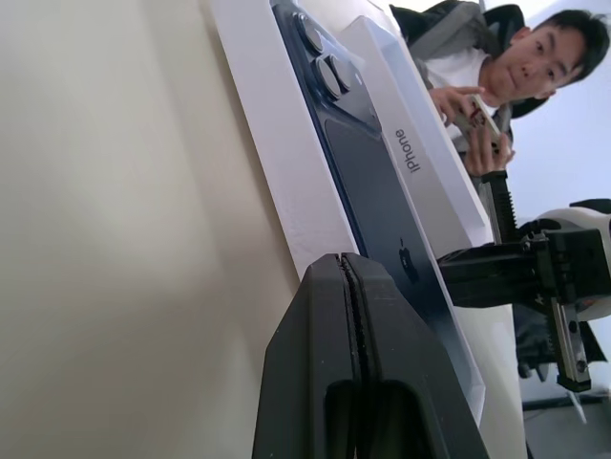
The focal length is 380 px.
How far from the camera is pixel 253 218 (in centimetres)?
13.5

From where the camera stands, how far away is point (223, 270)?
11.3 cm

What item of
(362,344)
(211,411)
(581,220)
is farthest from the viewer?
(581,220)

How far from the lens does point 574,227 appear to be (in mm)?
185

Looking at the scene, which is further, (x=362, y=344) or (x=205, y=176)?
(x=205, y=176)

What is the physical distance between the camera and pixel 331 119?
14.1 centimetres

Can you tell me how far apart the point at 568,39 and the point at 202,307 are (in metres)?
1.25

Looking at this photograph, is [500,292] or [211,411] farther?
[500,292]

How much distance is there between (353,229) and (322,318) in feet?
0.18

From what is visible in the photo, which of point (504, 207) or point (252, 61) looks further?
point (504, 207)

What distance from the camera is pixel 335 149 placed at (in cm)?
13.1

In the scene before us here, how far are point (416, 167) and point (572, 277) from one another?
12.8 cm

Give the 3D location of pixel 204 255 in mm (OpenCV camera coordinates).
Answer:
(-29, 7, 110)

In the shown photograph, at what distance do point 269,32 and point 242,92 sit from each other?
25mm

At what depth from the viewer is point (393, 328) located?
6.5 centimetres

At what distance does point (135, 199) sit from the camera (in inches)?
3.97

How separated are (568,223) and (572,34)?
1092mm

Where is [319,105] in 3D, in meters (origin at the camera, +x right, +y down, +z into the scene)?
(0.005, -0.046, 0.137)

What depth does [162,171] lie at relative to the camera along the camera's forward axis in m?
0.11

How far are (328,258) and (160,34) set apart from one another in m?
0.11

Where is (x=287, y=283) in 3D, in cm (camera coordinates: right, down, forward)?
(-0.6, 1.9, 13.6)

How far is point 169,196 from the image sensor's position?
110 mm

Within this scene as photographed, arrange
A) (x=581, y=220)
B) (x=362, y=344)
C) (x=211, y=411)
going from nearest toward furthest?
(x=362, y=344)
(x=211, y=411)
(x=581, y=220)
